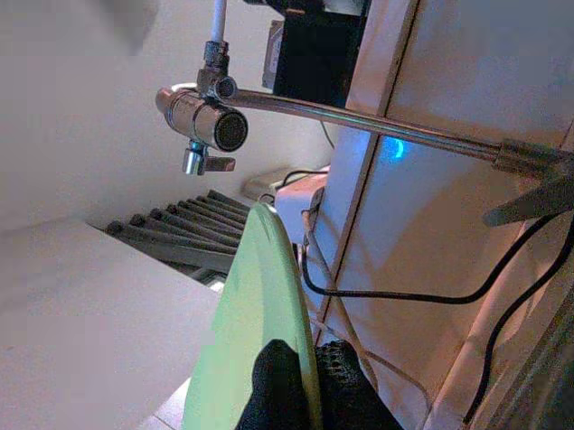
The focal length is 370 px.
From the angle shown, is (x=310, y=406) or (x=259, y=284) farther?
(x=259, y=284)

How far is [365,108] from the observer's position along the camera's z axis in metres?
0.442

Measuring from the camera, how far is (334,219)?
482 mm

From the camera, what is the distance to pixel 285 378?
0.247ft

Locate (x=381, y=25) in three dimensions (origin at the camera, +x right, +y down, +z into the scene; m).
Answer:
(0.104, -0.210, 0.397)

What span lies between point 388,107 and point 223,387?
1.181ft

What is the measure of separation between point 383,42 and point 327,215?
219 mm

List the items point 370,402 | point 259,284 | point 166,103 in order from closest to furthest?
point 370,402, point 259,284, point 166,103

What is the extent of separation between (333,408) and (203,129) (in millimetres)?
297

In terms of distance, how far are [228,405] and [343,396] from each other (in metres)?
0.107

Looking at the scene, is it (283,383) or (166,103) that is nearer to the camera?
(283,383)

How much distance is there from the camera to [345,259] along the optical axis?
0.497 metres

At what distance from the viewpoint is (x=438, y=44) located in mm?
377

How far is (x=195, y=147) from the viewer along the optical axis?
36.9 cm

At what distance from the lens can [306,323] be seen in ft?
0.288

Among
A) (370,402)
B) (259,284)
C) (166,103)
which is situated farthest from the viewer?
(166,103)

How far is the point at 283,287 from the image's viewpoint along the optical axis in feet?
0.320

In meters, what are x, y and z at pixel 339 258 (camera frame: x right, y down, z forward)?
(0.070, 0.059, 0.495)

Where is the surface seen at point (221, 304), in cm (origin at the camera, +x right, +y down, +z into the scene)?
(-3.7, 5.0, 20.4)

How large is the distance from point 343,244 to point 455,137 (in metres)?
0.208

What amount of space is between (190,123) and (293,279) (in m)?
0.282

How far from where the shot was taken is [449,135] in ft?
1.095
